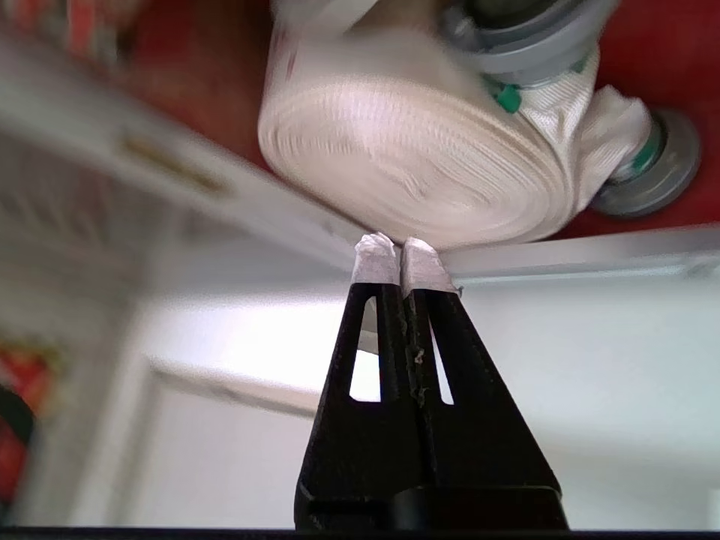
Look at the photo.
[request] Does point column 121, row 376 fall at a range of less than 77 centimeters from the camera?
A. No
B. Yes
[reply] A. No
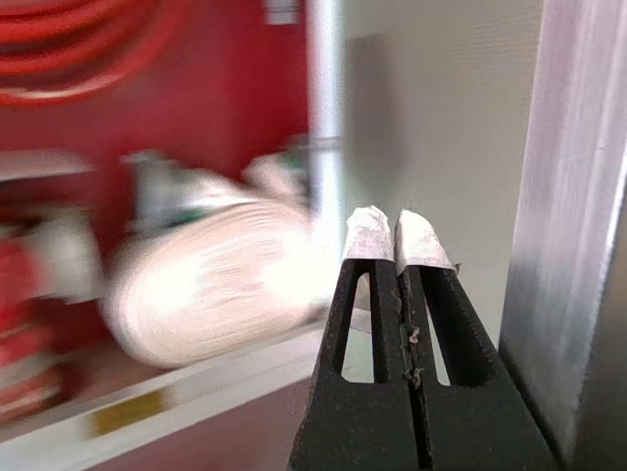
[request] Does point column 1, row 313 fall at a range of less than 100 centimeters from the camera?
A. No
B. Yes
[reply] B. Yes
